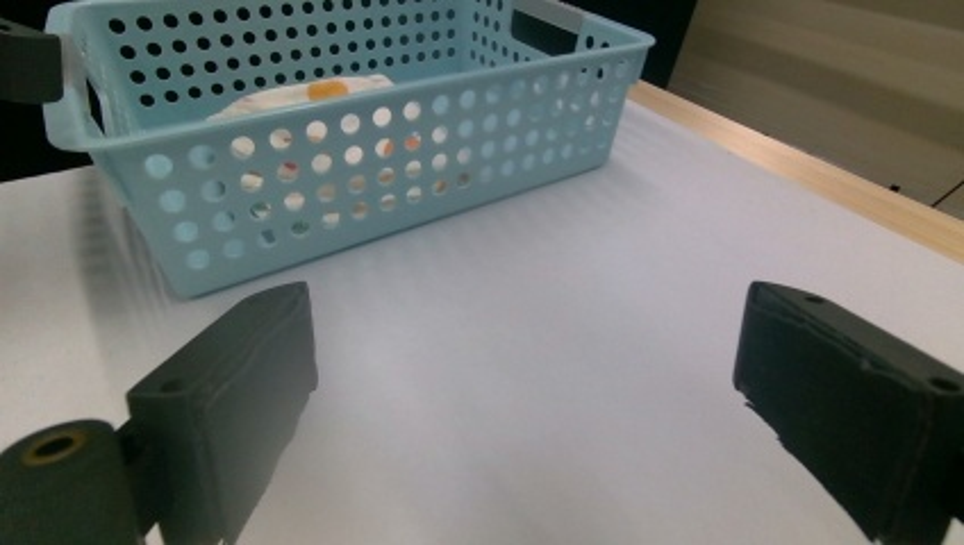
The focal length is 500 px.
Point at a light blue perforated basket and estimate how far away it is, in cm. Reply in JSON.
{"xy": [478, 103], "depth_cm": 24.3}
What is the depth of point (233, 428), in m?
0.066
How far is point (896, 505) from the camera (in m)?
0.063
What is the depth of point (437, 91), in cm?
22.5
